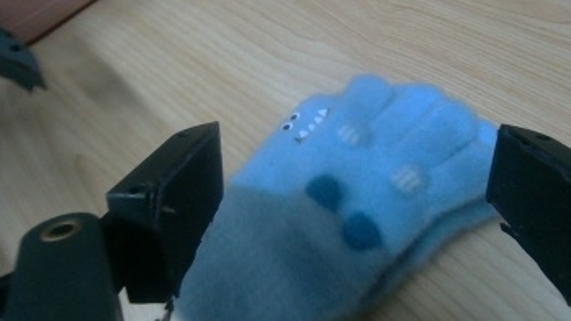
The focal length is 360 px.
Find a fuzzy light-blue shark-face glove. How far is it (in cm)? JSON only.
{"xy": [355, 190], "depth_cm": 12.6}
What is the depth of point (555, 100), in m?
0.163
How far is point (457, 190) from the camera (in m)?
0.130
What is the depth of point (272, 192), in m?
0.131
